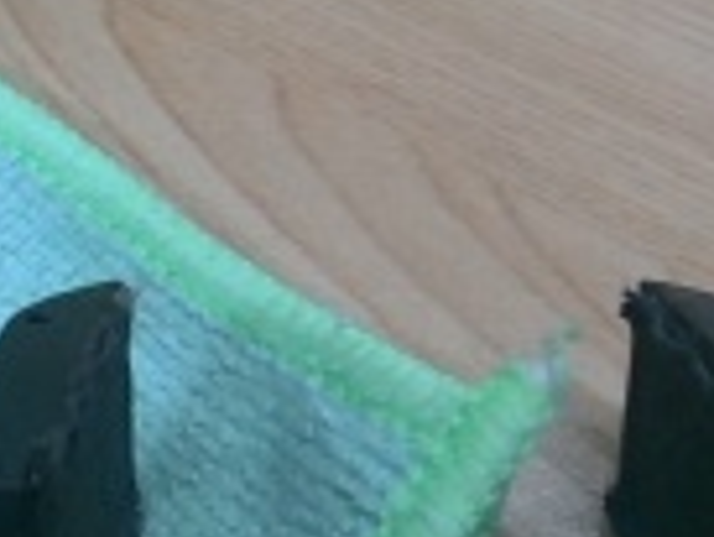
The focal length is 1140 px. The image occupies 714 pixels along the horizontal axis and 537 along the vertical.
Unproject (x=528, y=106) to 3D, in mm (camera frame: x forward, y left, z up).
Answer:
(139, -20, 19)

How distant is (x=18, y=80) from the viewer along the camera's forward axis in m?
0.147

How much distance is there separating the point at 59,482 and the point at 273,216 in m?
0.067

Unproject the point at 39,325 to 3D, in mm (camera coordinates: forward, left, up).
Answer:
(85, 24, -4)

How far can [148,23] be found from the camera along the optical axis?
0.496 ft

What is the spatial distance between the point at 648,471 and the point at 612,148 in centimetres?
5.5

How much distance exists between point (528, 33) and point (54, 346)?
86mm

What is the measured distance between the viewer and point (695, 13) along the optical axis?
0.146 m

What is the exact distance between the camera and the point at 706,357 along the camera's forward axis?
8.2 cm

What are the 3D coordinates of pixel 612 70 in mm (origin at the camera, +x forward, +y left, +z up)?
(141, -31, 24)

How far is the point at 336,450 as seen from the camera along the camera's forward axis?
0.296ft

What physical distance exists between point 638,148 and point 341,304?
0.131ft

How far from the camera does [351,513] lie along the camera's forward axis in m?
0.087

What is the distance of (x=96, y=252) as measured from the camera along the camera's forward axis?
103 mm

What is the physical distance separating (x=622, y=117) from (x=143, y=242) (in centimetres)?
6.3

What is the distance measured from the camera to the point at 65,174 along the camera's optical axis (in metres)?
0.110

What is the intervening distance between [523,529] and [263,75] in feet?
0.220

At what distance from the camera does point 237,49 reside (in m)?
0.147
